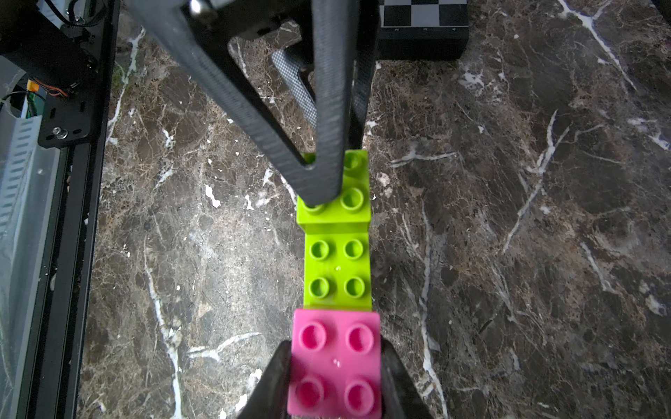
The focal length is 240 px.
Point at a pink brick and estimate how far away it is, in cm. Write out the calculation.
Position in the image: (334, 383)
Edges: (291, 362), (379, 366)
Size in pixels = sqrt((379 - 291)^2 + (366 - 362)^2) = 88 px
Real size ≈ 3.0 cm
Depth = focal length * real size / size in pixels = 240 * 3.0 / 88 = 8.2 cm
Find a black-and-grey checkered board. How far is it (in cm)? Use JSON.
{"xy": [416, 13], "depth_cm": 27.5}
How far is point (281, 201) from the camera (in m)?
0.260
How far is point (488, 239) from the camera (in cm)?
23.2
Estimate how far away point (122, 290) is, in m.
0.248
